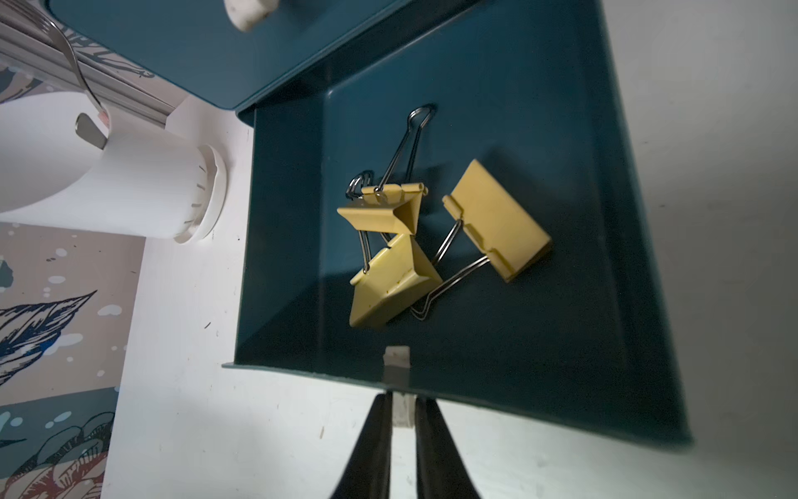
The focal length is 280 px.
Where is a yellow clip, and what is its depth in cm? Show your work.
Pixel: (500, 227)
Opposite edges: (457, 184), (531, 263)
Apparent span = sqrt((531 - 457)**2 + (263 - 184)**2) = 108 px
True span ~ 4.9 cm
Depth = focal length * true span / apparent span = 280 * 4.9 / 108 = 12.7 cm
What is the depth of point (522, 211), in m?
0.123
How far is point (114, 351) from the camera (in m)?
0.465
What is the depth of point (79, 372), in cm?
43.1
